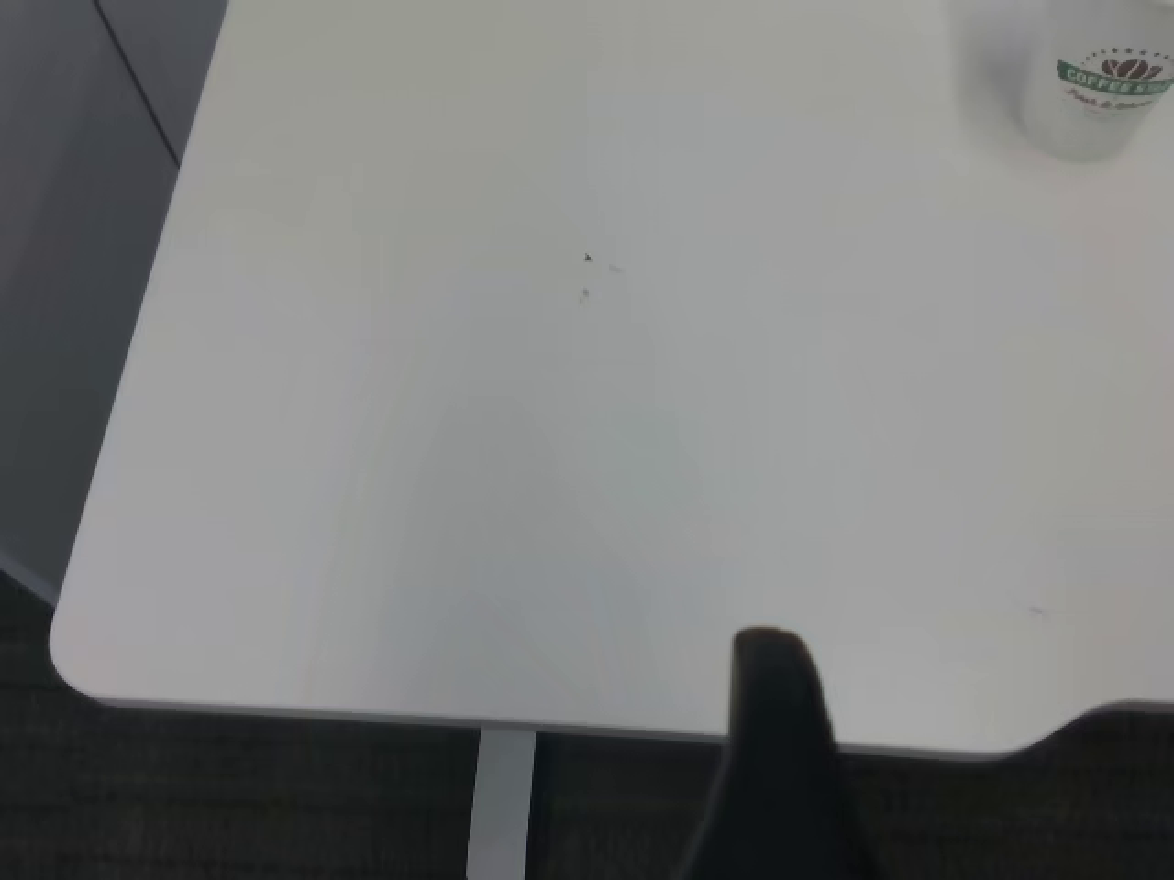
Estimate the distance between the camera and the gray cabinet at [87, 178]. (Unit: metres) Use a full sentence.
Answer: The distance from the camera to the gray cabinet at [87, 178] is 0.970m.
